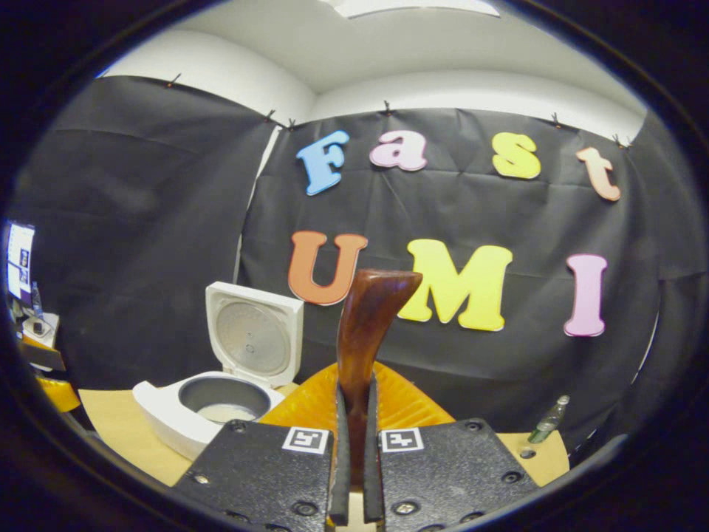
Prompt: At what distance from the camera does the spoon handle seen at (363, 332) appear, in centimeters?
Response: 10.0

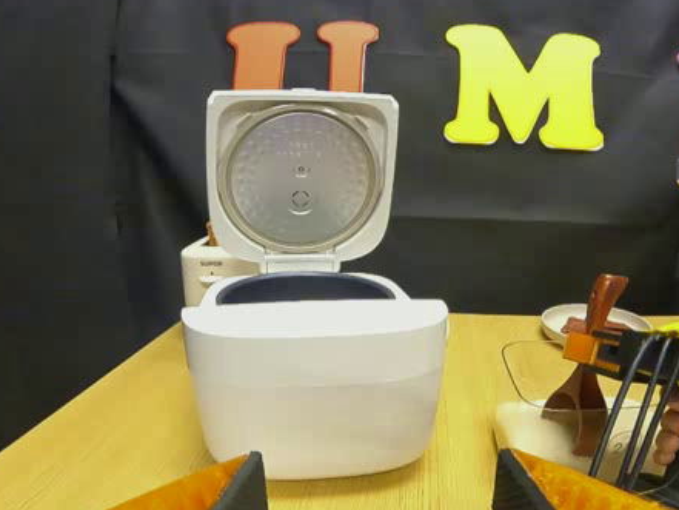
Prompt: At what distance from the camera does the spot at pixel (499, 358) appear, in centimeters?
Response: 68.9

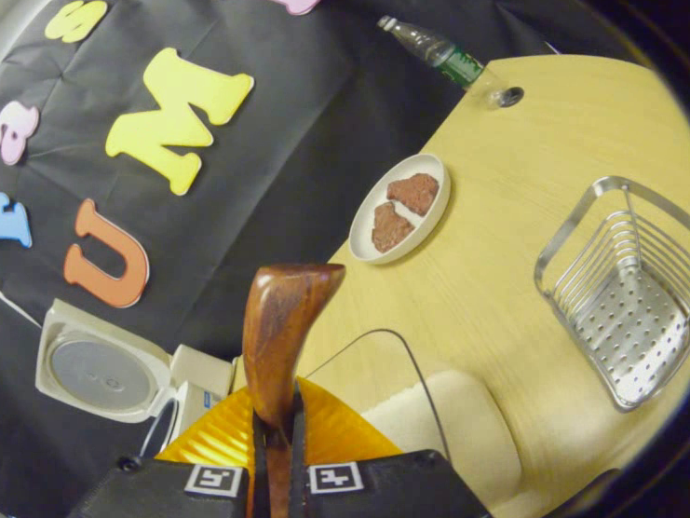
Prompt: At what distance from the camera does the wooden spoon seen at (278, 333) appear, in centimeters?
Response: 9.2

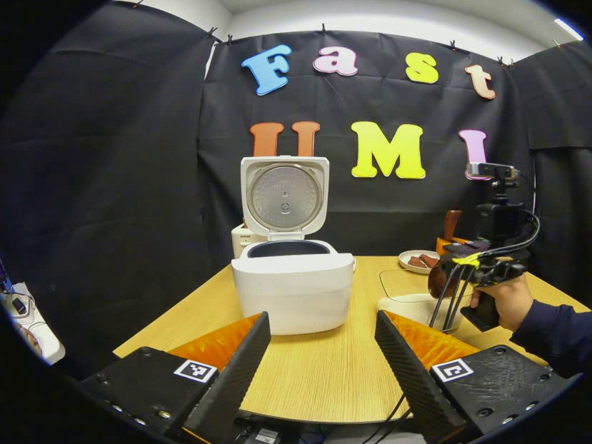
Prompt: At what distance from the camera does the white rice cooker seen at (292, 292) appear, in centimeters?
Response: 37.2

